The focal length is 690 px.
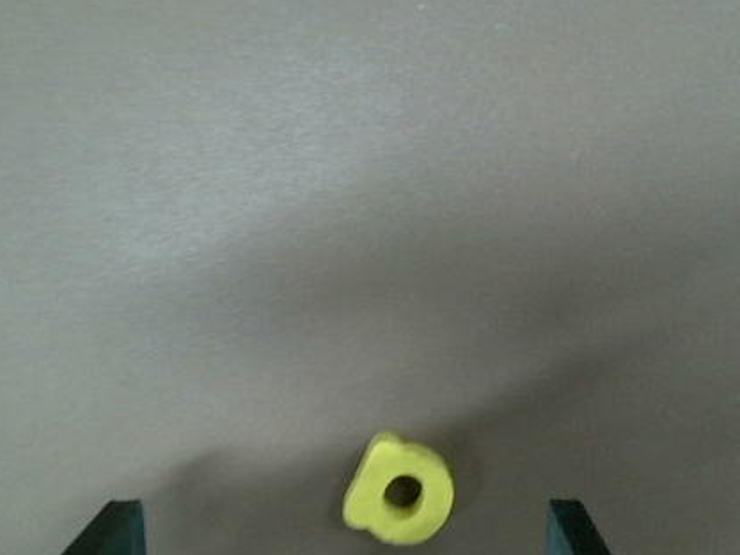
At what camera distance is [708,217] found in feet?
0.57

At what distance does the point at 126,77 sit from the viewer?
0.17 metres

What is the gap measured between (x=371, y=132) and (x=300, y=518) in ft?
0.34

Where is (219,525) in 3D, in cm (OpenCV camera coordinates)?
(-3.9, 6.5, 18.3)

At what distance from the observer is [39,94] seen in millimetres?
174

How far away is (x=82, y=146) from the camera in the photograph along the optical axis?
17.5cm

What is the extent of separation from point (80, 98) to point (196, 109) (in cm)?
2.9

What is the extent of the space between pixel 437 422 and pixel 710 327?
0.249 ft

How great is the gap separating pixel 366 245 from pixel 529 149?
1.91 inches

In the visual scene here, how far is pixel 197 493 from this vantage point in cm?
18.2

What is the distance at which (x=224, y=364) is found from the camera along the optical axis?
180 millimetres

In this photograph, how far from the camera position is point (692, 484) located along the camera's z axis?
18.1cm

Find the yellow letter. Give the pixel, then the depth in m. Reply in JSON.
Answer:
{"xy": [401, 490], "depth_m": 0.181}

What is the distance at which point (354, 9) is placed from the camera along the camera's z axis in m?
0.17

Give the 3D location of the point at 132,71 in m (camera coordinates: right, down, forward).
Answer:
(-0.060, -0.052, 0.173)
